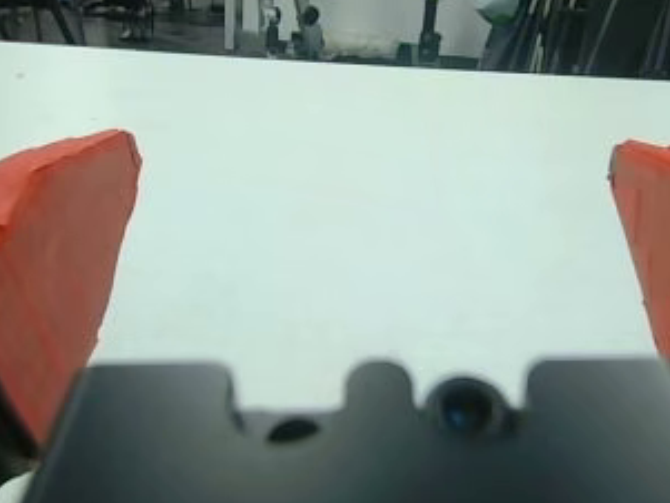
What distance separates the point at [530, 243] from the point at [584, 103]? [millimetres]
approximately 327 mm

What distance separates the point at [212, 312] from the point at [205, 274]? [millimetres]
approximately 29 mm

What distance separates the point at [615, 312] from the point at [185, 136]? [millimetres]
approximately 290 mm

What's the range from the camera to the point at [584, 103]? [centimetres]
approximately 60.8 cm

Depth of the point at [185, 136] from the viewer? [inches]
approximately 17.6 in

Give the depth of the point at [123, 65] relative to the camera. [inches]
approximately 24.3 in

